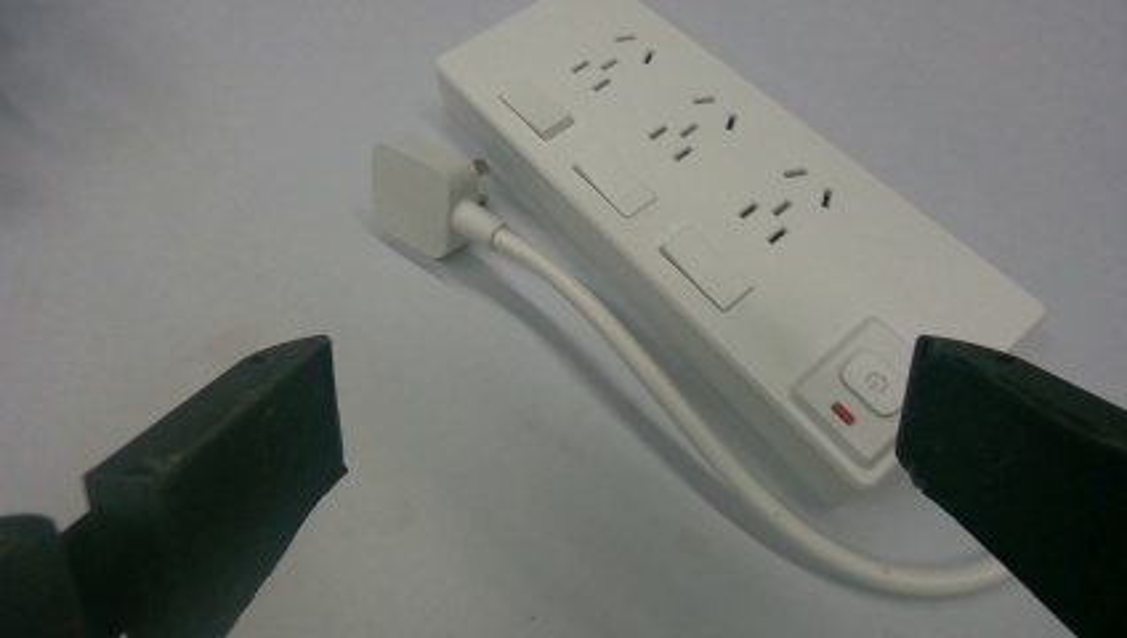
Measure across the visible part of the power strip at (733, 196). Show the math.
Actual size ≈ 8.9 cm
Endpoints: (629, 302), (805, 125)
Size in the image = √((805 - 629)² + (302 - 125)²) = 250 px
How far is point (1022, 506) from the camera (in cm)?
7.3
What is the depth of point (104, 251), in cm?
22.6
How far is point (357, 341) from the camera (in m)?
0.204
